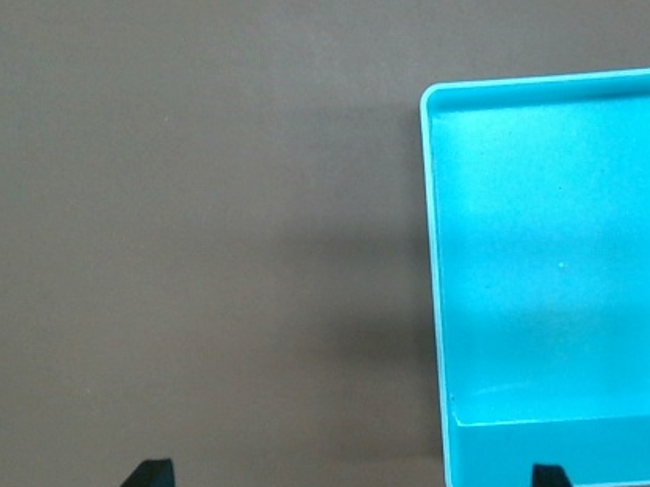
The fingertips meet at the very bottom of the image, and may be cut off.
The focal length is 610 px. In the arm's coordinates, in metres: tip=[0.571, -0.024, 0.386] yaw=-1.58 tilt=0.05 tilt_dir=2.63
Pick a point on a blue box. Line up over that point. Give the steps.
Blue box: pixel (594, 201)
Going straight down, the gripper lands at: (394, 254)
Offset right in the image ≈ 0.179 m
Offset up in the image ≈ 0.048 m
Image right, in the arm's axes = (cos(yaw), sin(yaw)) = (cos(-1.58), sin(-1.58)) = (-0.009, -1.000)
Image up, in the arm's axes = (-sin(yaw), cos(yaw)) = (1.000, -0.009)
Move = offset right · image right + offset up · image up = 0.179 · (-0.009, -1.000) + 0.048 · (1.000, -0.009) = (0.046, -0.179) m
Target = tip + move = (0.571, -0.024) + (0.046, -0.179) = (0.617, -0.203) m
Length of the move = √(0.046² + (-0.179)²) = 0.185 m
Lined up to begin with (within 0.02 m)? 0.185 ≥ 0.02, so no
